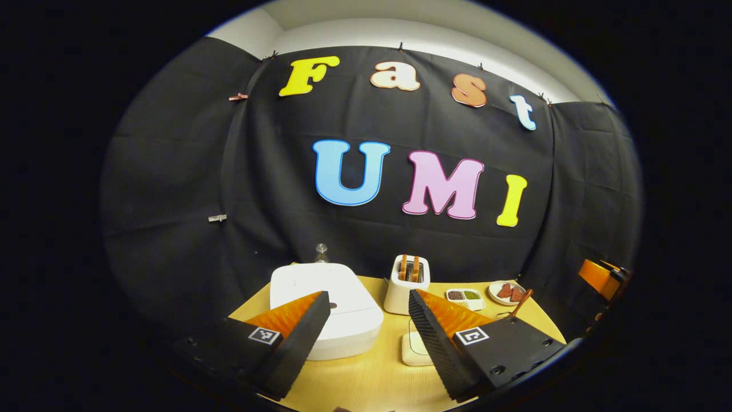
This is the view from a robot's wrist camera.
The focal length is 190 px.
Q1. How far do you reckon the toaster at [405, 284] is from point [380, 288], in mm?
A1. Around 221 mm

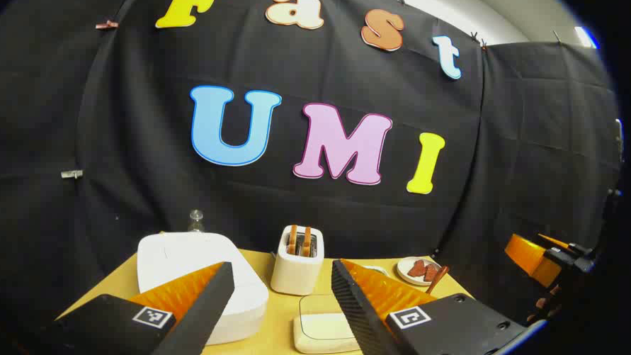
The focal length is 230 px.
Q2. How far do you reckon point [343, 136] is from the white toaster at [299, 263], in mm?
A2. Around 508 mm

